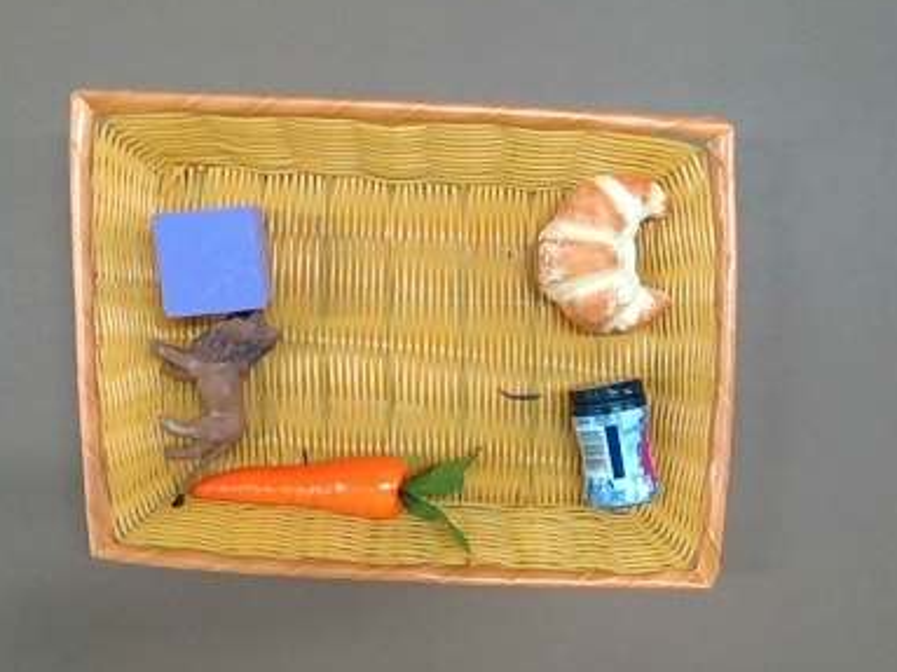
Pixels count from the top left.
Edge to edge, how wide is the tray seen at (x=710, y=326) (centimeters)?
39.4 cm
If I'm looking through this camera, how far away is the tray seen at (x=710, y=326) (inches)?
22.0 in
